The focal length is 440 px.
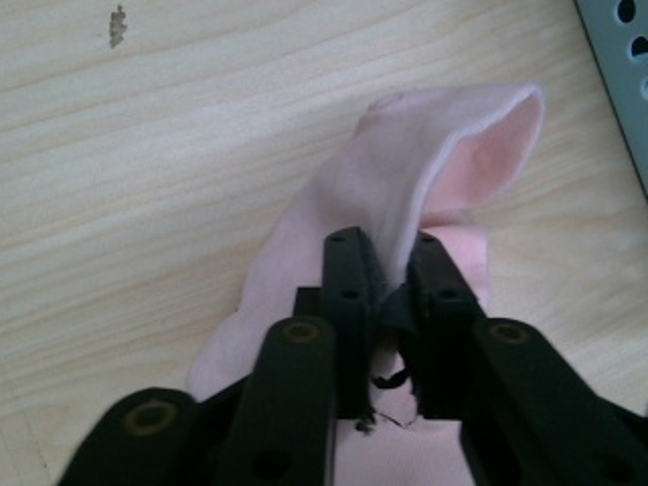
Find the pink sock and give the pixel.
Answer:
[387, 193]

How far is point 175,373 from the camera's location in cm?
16.0

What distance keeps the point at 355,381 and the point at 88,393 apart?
0.12 metres

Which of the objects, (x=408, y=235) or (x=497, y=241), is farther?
(x=497, y=241)

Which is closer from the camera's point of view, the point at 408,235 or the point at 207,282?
the point at 408,235

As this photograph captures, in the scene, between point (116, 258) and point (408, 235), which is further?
point (116, 258)

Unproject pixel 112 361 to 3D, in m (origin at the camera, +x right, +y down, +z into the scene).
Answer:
(-0.075, 0.042, 0.159)

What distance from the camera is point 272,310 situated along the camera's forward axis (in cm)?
15.3

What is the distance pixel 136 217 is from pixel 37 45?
72 millimetres

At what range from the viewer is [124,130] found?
16.3cm

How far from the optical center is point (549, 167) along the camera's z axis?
17.3 centimetres

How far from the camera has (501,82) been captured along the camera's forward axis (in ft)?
0.57

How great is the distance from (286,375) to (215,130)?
0.12m

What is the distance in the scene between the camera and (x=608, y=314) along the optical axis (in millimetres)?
173

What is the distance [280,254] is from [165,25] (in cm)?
9.6

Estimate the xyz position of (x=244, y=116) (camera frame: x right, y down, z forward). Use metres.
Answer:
(-0.030, -0.048, 0.166)

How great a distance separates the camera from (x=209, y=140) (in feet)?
0.54

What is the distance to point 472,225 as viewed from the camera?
16.8 cm
